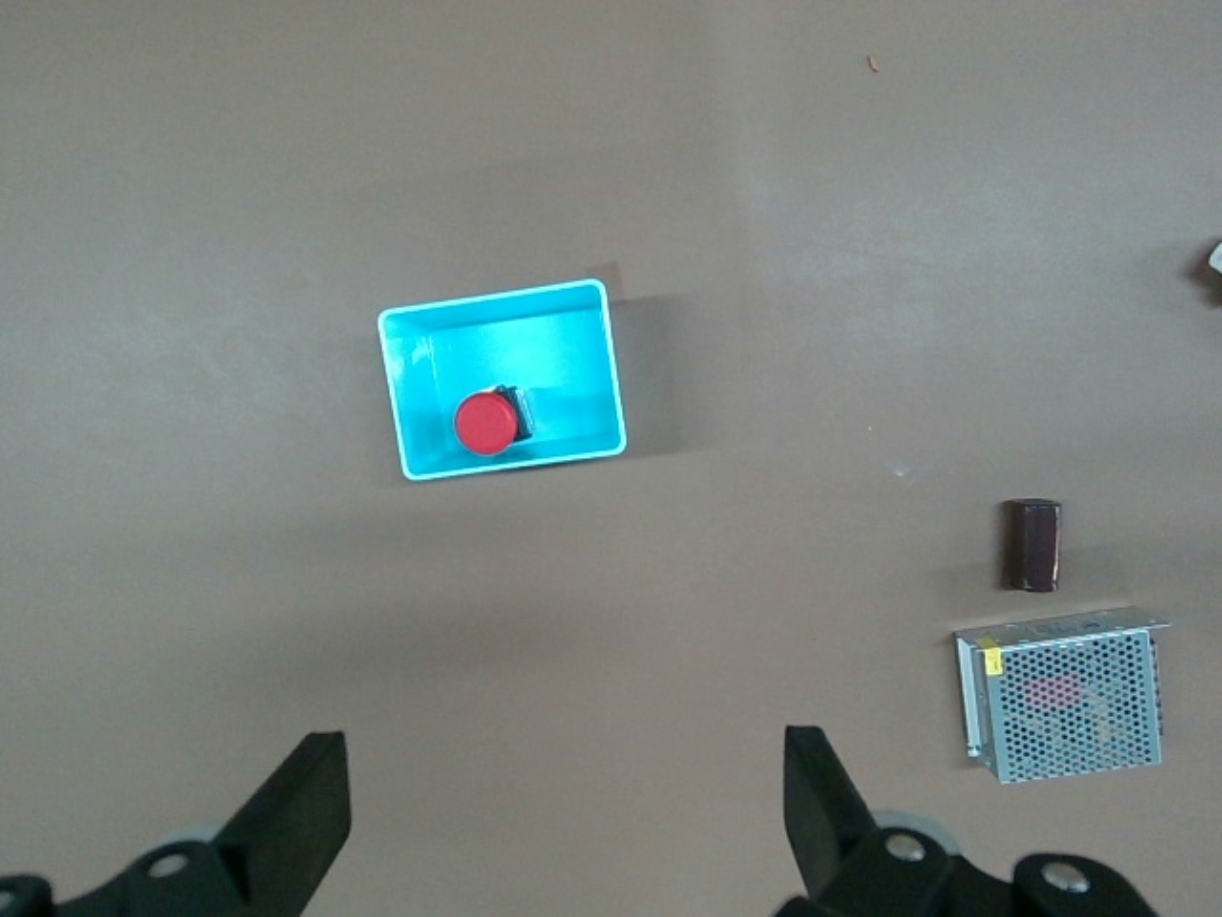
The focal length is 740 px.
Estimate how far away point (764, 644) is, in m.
0.542
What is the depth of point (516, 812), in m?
0.570
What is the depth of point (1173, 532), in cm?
51.5
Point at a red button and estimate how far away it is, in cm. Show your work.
Position in the image: (485, 421)
Endpoints: (485, 392), (485, 455)
Size in pixels = 455 - 392 = 63 px
Actual size ~ 3.8 cm
Depth = focal length * actual size / size in pixels = 740 * 3.8 / 63 = 44.6 cm
